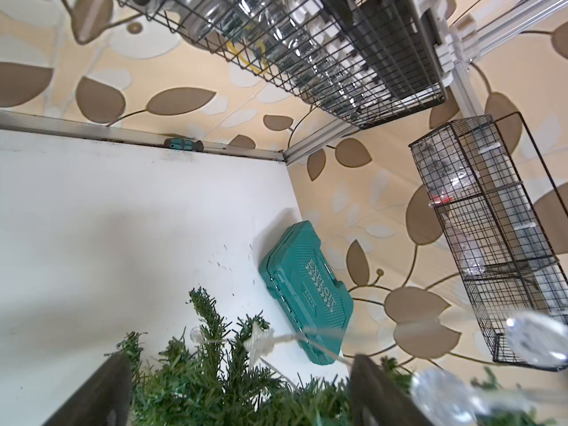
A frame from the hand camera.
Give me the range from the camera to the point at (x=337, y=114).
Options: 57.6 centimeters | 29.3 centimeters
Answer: 29.3 centimeters
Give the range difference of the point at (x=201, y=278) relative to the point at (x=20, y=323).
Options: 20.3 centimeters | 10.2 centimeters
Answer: 20.3 centimeters
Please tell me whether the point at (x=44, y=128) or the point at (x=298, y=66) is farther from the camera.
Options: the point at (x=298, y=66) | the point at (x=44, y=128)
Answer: the point at (x=44, y=128)
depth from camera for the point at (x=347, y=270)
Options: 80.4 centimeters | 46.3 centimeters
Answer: 80.4 centimeters
